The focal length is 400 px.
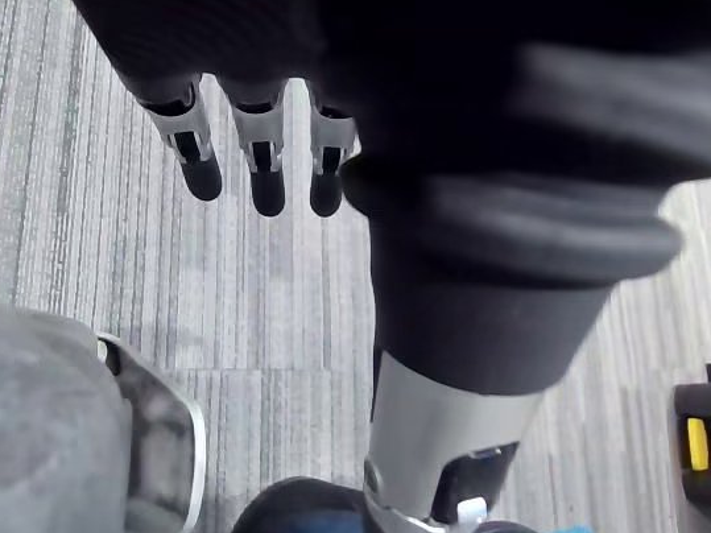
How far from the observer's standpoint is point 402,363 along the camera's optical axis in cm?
7.4

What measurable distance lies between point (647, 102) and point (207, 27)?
0.224 ft

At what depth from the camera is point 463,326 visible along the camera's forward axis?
66 millimetres

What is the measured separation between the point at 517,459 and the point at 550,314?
725 millimetres

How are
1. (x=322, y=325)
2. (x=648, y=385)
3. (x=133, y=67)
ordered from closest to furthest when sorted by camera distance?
(x=133, y=67) → (x=322, y=325) → (x=648, y=385)

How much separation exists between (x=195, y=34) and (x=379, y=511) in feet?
0.359

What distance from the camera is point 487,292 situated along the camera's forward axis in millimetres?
63

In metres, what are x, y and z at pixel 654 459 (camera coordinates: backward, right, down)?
(-0.968, 0.711, 0.461)

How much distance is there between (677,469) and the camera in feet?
3.393

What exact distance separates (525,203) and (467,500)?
0.064 meters

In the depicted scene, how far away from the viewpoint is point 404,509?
0.295ft

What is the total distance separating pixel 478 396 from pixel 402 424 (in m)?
0.017

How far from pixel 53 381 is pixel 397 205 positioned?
151 mm

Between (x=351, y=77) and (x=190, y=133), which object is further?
(x=190, y=133)

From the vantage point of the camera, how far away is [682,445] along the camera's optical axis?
106.0cm

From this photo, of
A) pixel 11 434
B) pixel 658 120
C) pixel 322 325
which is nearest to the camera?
pixel 658 120

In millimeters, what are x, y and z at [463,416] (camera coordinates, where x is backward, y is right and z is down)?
(-74, 20, 28)

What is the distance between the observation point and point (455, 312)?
65 millimetres

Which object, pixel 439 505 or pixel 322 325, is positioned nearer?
pixel 439 505

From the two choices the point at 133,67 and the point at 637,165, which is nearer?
the point at 637,165

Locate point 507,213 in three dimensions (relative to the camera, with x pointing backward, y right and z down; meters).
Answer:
(-0.058, 0.021, -0.007)

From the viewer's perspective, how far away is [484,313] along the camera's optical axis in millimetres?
64

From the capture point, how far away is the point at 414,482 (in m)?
0.083
